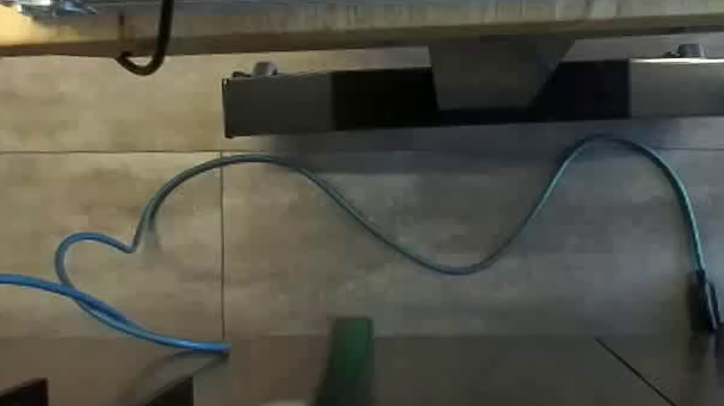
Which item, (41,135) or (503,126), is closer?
(503,126)

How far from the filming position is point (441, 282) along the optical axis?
1.22 metres

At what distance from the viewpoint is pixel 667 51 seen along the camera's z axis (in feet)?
3.88

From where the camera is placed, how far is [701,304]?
3.832ft

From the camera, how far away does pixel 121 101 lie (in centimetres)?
129.2

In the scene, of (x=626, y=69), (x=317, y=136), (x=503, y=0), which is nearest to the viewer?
(x=503, y=0)

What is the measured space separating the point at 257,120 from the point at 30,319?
434 mm

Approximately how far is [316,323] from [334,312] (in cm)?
3.0

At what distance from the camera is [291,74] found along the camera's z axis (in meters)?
1.24

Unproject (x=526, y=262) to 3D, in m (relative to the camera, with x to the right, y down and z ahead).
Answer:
(0.230, 0.083, 1.204)

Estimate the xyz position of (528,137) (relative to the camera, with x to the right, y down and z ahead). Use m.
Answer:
(0.234, -0.091, 1.208)

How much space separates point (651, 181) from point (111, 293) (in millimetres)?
776

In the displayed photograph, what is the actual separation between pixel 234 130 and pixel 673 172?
23.97 inches

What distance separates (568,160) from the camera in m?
1.20

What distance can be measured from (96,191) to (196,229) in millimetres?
154

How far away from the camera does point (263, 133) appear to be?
4.028ft

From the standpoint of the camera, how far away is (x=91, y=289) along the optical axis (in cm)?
127.9

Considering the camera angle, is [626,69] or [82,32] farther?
[626,69]

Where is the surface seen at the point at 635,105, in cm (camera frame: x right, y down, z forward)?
(37.1, -13.3, 116.4)

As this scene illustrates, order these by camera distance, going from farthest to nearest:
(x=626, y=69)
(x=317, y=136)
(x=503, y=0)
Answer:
1. (x=317, y=136)
2. (x=626, y=69)
3. (x=503, y=0)

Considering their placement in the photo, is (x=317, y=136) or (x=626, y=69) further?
(x=317, y=136)

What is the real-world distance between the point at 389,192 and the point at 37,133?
51.0 cm

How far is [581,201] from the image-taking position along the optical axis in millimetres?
1196
